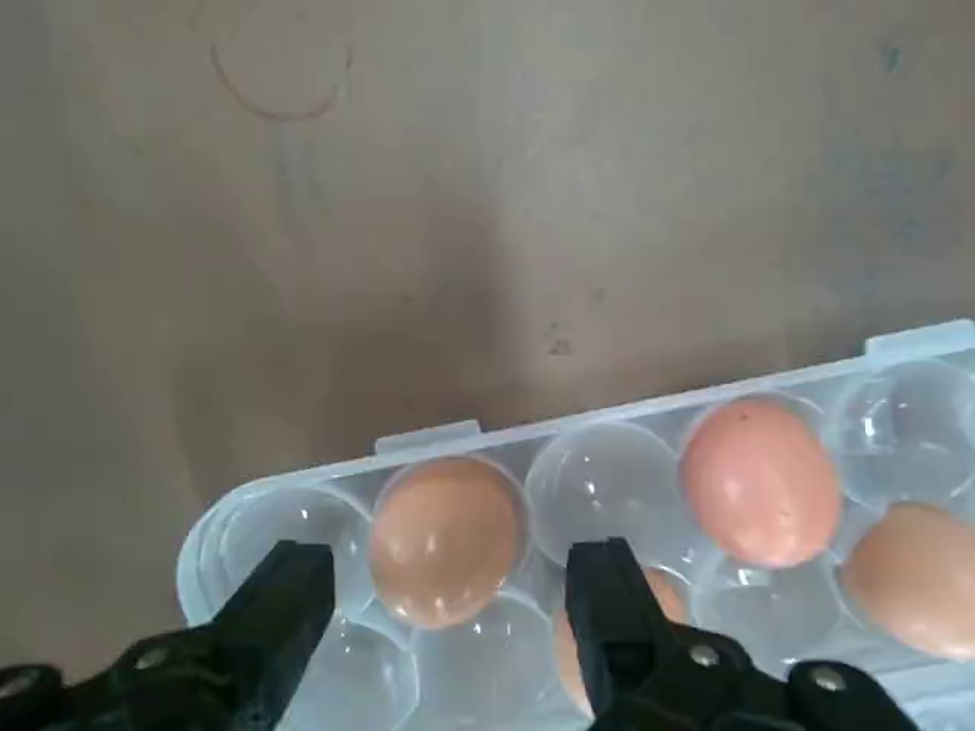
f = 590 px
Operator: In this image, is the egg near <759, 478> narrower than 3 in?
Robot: Yep
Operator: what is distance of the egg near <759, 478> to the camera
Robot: 0.161 m
